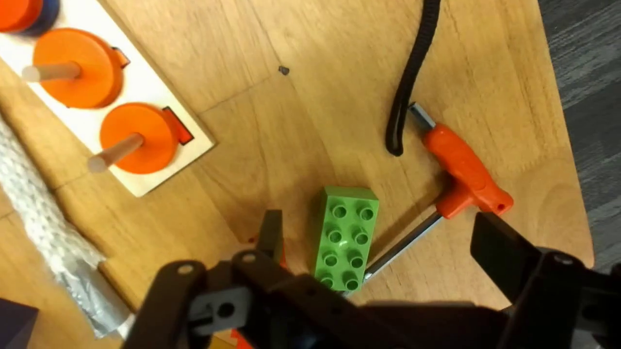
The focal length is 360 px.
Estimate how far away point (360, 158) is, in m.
0.22
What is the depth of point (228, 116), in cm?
20.0
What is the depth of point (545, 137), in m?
0.23
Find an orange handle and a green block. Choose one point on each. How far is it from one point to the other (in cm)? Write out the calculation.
Orange handle: at (477, 192), depth ≈ 21.2 cm
Green block: at (350, 204), depth ≈ 20.3 cm
Offset across the image ≈ 7.7 cm
Depth offset = 21.2 − 20.3 = 0.9 cm
Straight-line distance = √(offset across the image² + depth offset²) = √(7.7² + 0.9²) = 7.8 cm
